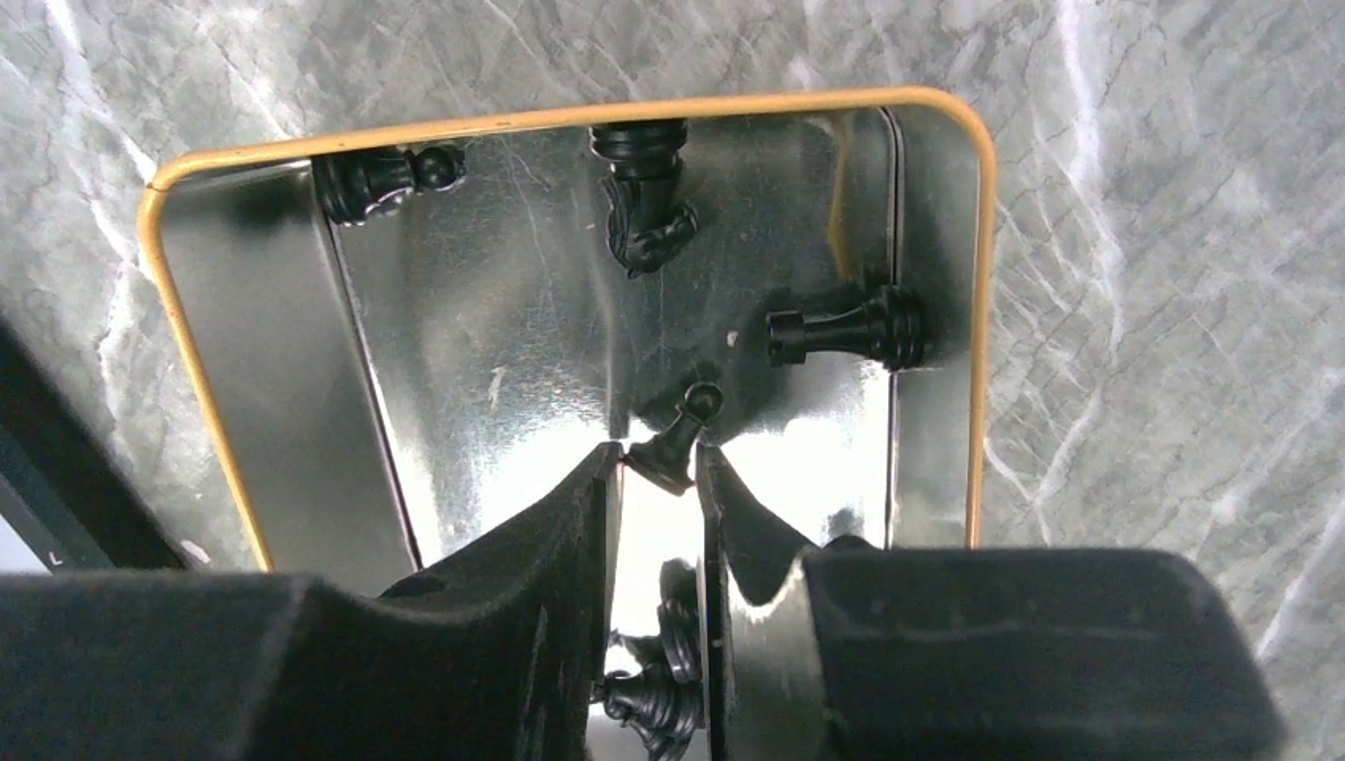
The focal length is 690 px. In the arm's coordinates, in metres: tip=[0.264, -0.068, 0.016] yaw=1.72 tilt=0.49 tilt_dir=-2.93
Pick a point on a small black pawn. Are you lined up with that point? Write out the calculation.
Small black pawn: at (655, 458)
Going straight down, the gripper lands at: (660, 450)
Error right in the image ≈ -0.001 m
Error up in the image ≈ -0.002 m
Image right, in the arm's axes = (cos(yaw), sin(yaw)) = (cos(1.72), sin(1.72)) = (-0.149, 0.989)
Image up, in the arm's axes = (-sin(yaw), cos(yaw)) = (-0.989, -0.149)
Move = error right × image right + error up × image up = -0.001 × (-0.149, 0.989) + (-0.002) × (-0.989, -0.149) = (0.002, -0.001) m
New position = tip + move = (0.264, -0.068) + (0.002, -0.001) = (0.266, -0.069) m
Length of the move = √(0.002² + (-0.001)²) = 0.002 m
Lined up (within 0.02 m)? 0.002 < 0.02, so yes
